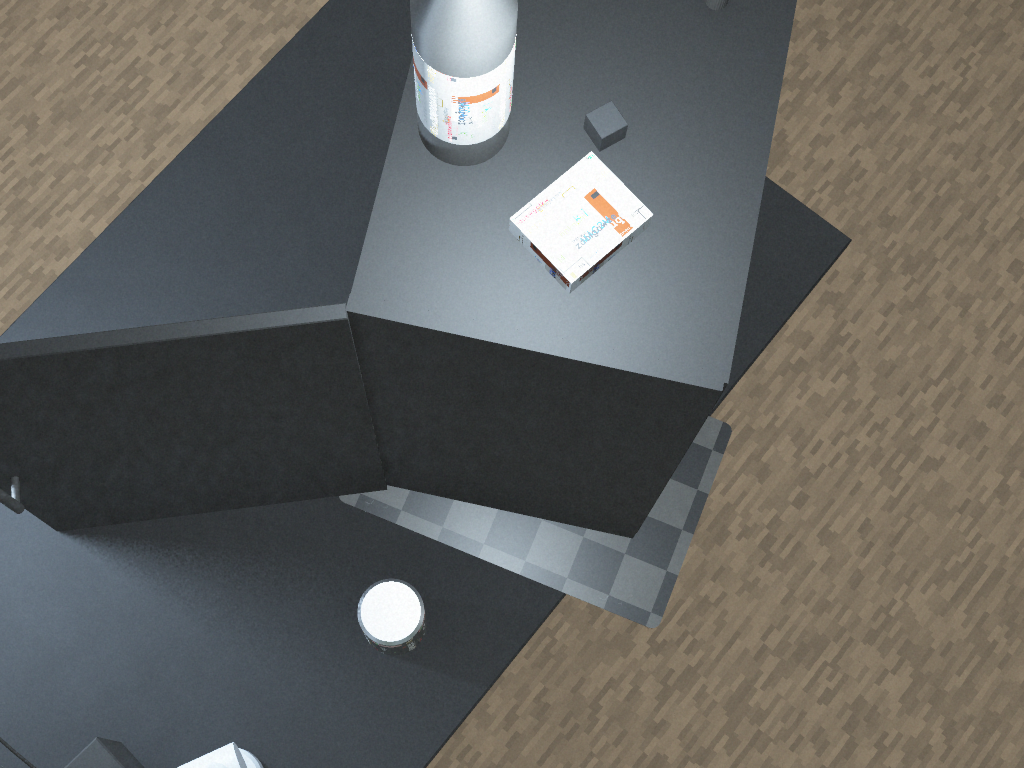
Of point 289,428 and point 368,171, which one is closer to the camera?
point 289,428

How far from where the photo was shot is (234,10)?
9.787 feet

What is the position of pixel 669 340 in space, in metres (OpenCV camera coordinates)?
(0.125, -0.034, 1.169)

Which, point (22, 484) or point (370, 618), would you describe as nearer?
point (22, 484)

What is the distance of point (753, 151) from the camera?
121.8cm

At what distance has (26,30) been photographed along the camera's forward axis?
9.697ft

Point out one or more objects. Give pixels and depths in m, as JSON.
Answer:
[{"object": "box", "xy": [580, 222], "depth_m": 1.167}]

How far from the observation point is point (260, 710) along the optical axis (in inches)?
66.98

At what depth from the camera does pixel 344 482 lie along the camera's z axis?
5.599 ft

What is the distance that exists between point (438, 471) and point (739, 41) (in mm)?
621

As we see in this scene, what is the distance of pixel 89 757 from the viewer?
156.3cm

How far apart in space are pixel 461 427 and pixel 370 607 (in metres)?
0.30

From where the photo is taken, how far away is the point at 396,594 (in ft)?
5.36

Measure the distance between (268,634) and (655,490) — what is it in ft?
1.69

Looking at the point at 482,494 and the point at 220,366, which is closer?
the point at 220,366

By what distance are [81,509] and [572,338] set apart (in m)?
0.74

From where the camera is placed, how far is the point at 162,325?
1.16 meters

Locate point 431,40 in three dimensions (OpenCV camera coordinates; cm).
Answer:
(-5.6, -23.9, 102.7)
